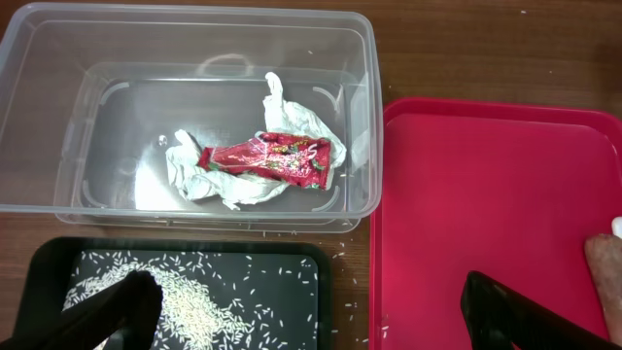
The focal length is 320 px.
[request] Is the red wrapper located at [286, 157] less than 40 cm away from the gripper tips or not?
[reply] Yes
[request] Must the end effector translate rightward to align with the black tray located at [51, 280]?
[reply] No
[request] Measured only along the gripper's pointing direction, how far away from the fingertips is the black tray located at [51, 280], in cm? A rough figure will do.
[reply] About 15 cm.
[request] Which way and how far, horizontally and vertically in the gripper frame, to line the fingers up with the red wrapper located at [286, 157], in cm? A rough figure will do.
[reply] 2 cm left, 5 cm down.
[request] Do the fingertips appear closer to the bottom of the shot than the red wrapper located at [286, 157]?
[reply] Yes.
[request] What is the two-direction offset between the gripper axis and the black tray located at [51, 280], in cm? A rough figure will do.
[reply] 25 cm left, 15 cm down.
